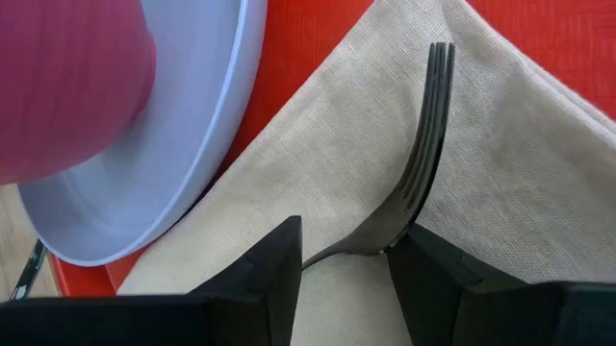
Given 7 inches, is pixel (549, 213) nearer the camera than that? Yes.
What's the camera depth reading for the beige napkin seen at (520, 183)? The beige napkin seen at (520, 183) sits about 3.3 inches away.
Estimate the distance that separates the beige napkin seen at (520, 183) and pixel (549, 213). ~0.4 inches
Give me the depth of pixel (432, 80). It's about 3.7 inches away.
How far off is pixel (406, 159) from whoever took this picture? It's 4.0 inches away.
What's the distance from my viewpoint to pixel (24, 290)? Approximately 10.4 inches.
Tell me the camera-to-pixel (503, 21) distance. Approximately 3.7 inches.
